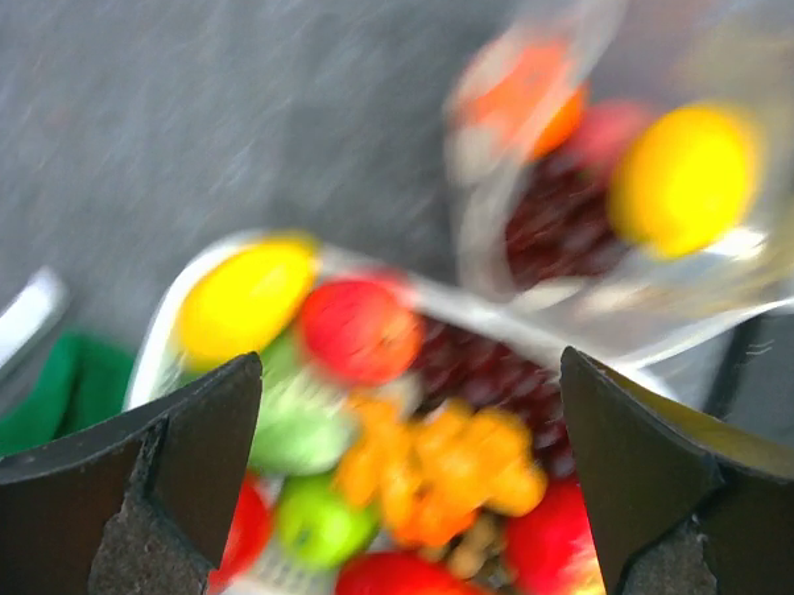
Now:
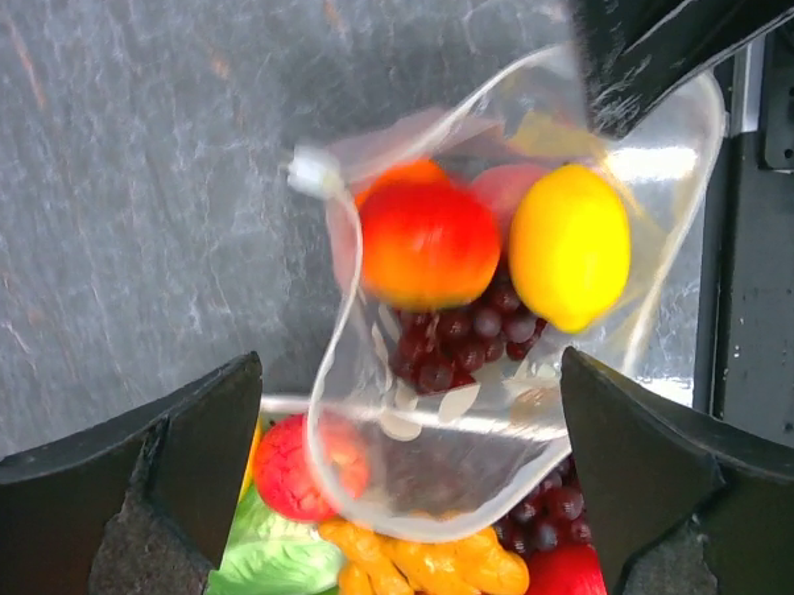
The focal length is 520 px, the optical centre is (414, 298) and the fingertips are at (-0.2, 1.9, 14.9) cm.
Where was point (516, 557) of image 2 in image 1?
[537, 471]
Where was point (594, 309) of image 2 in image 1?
[700, 239]
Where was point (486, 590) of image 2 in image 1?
[495, 498]
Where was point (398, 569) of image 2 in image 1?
[413, 460]
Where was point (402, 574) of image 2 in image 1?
[414, 467]
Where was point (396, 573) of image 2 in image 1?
[405, 466]
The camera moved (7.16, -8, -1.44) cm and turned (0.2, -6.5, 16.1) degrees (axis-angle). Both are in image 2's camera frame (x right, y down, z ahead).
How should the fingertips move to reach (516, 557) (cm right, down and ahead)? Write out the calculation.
Same point in image 1: (537, 471)
Lens distortion: small
With the camera's turn undone = (537, 471) rotated by (-0.2, 6.5, -16.1) degrees = (647, 429)
Shift in x = 647 - 516 = 131 px
Pixels from centre = 647 - 414 = 233 px
Depth = (focal length · move right - pixels from centre · move ahead) / shift = (520 · 7.16 - 233 · (-1.44)) / 131 = (3723.2 - (-335.52)) / 131 = 4058.72 / 131 = 31.0 cm
Right of the camera ≈ 6.1 cm
Down from the camera ≈ 15.6 cm
From the fingertips = (right, down, depth) - fingertips = (6.1, 15.6, 31.0) - (-0.2, 1.9, 14.9) = (6.3, 13.7, 16.1) cm
Between the fingers? no
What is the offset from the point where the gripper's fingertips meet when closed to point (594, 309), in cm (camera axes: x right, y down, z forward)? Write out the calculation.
Same point in image 1: (700, 239)
Lens distortion: small
With the camera's turn undone = (700, 239) rotated by (-0.2, 6.5, -16.1) degrees = (751, 146)
Shift in y = 146 - 309 = -163 px
Pixels from centre = 146 - 298 = -152 px
Depth = (focal length · move down - pixels from centre · move ahead) / shift = (520 · (-8) - (-152) · (-1.44)) / (-163) = (-4160 - 218.88) / (-163) = -4378.88 / (-163) = 26.9 cm
Right of the camera = (x - centre x) · depth / focal length = (594 - 414) · 26.9 / 520 = 9.3 cm
Down from the camera = (y - centre y) · depth / focal length = (309 - 298) · 26.9 / 520 = 0.6 cm
From the fingertips = (right, down, depth) - fingertips = (9.3, 0.6, 26.9) - (-0.2, 1.9, 14.9) = (9.5, -1.3, 12.0) cm
Between the fingers? no
